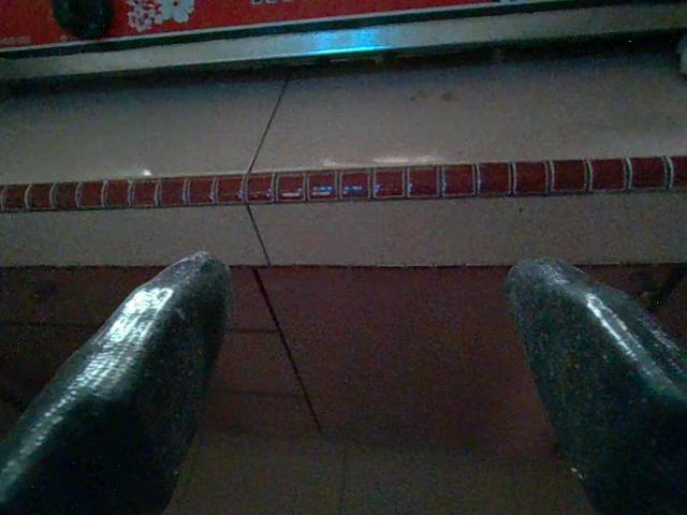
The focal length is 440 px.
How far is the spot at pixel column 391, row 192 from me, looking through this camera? 247 mm
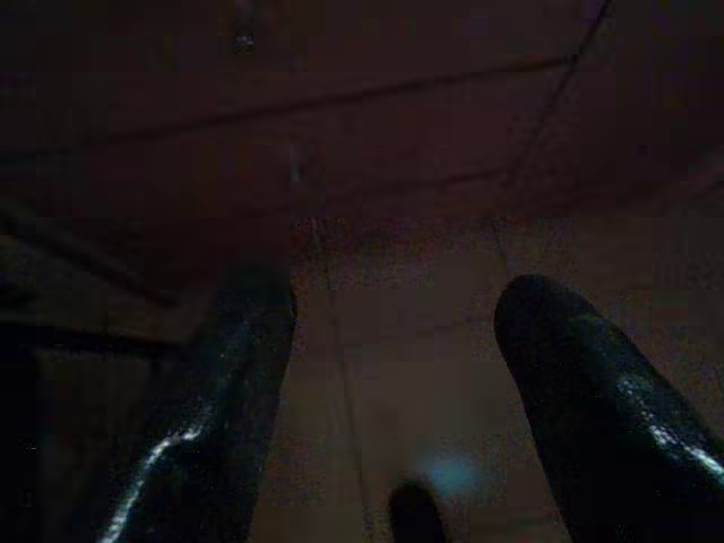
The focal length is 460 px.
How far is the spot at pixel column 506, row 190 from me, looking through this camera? 626 mm
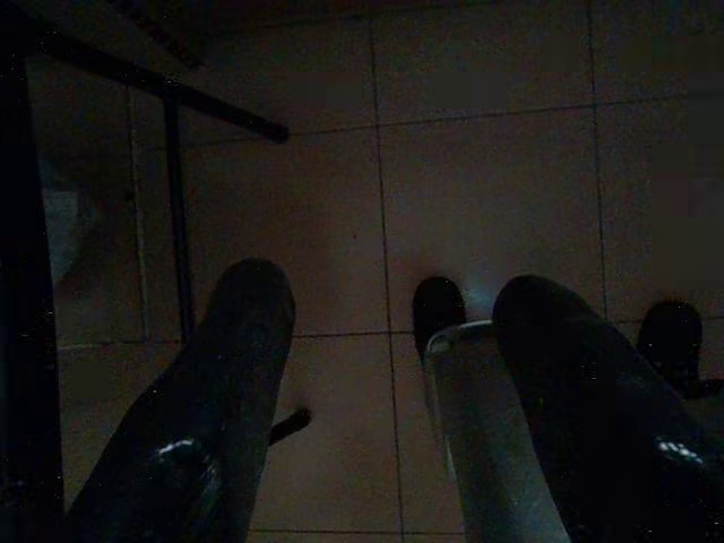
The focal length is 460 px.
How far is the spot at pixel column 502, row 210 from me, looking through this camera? 657 mm
